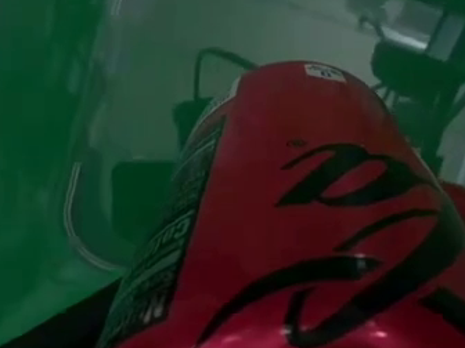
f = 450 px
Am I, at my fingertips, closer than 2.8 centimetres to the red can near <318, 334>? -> nope
